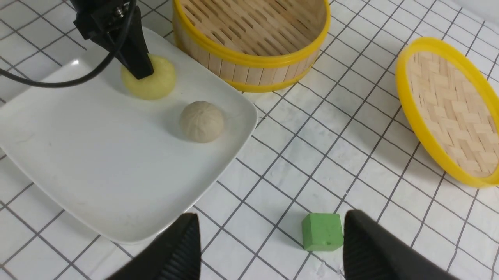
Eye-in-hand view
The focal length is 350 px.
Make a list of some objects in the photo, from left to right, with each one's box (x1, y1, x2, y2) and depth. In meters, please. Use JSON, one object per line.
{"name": "white tray", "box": [0, 28, 258, 244], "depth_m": 0.409}
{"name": "bamboo steamer basket", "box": [173, 0, 331, 92], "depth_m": 0.502}
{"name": "green block", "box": [302, 213, 343, 251], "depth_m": 0.375}
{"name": "woven bamboo steamer lid", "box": [396, 38, 499, 187], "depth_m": 0.521}

